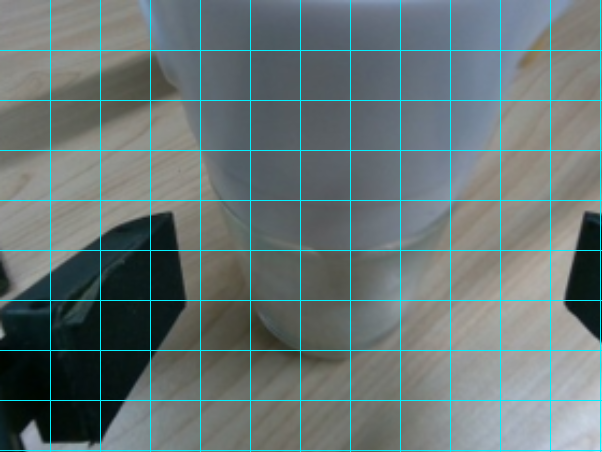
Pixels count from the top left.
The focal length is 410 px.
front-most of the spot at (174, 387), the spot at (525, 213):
The spot at (174, 387).
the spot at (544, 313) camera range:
12.7 cm.
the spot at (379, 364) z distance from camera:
12.2 cm.
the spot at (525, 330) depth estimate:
12.5 cm.
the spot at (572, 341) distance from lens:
12.1 cm.
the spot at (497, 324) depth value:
12.6 cm.
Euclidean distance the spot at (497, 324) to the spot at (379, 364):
4.1 cm.
